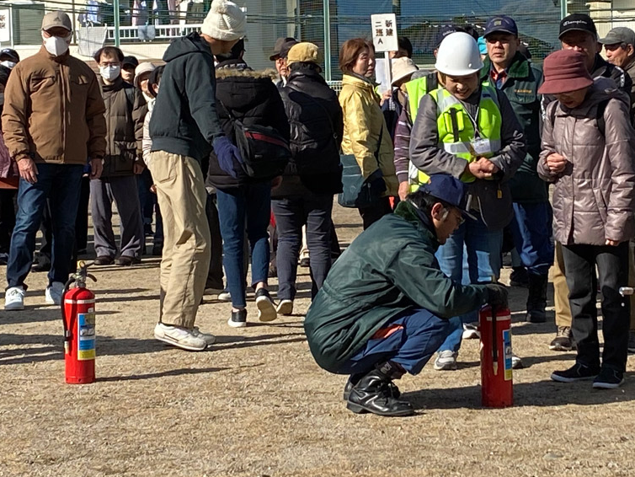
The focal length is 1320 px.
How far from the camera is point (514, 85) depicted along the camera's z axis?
884 cm

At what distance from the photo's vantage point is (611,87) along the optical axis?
707 cm

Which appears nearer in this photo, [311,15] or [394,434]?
[394,434]

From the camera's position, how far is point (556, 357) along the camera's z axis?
803 centimetres

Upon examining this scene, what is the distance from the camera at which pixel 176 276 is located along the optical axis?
27.1 feet

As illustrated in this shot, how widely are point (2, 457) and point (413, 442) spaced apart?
1882mm

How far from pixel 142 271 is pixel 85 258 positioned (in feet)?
4.35

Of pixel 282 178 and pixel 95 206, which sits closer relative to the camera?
pixel 282 178

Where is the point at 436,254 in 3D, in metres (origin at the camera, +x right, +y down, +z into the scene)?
(0.72, 0.10, 7.88)

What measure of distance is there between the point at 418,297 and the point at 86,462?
175 cm

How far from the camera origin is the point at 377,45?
1499 cm

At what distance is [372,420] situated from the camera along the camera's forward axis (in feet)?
21.4

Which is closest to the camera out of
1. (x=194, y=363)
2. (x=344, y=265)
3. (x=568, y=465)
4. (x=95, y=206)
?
(x=568, y=465)

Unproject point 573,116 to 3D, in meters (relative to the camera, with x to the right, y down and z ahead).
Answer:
(1.38, -0.66, 7.07)

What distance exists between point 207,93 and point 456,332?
2.09 meters

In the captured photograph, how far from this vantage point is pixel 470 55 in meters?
7.36

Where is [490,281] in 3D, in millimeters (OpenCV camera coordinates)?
(950, 238, 7207)

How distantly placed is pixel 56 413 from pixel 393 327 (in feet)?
5.99

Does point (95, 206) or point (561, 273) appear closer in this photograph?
point (561, 273)

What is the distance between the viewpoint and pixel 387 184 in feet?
32.6

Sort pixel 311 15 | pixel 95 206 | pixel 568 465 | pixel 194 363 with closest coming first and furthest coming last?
pixel 568 465 → pixel 194 363 → pixel 95 206 → pixel 311 15

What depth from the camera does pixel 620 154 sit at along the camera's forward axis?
270 inches

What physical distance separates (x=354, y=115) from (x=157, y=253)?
16.7 ft
